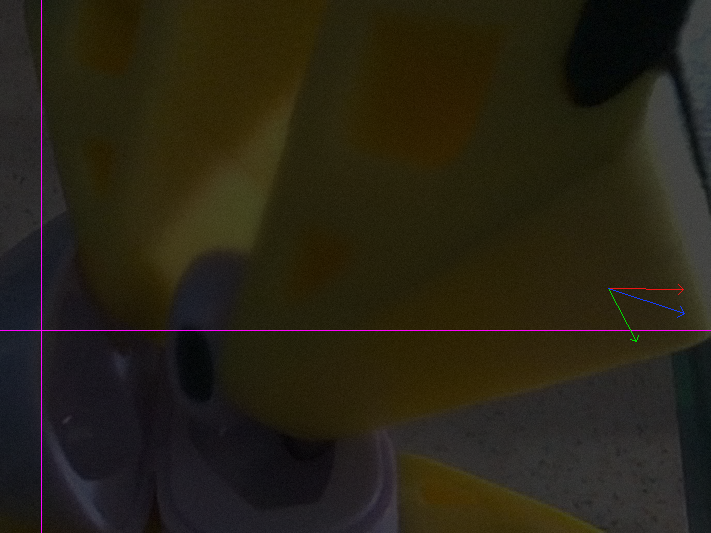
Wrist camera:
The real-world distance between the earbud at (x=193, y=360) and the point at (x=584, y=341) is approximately 3.1 centimeters.
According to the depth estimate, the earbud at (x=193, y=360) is 6.6 centimeters from the camera.
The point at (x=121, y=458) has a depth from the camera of 6.4 centimeters.
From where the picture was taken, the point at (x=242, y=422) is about 6.9 centimeters away.
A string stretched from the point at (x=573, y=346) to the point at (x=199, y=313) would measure 2.9 centimeters.
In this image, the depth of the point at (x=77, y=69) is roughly 7.6 centimeters.
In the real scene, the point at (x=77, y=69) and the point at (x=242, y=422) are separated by 3.8 centimeters, point to point.
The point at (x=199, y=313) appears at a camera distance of 6.5 centimeters.
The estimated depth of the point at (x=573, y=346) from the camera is 6.4 centimeters.
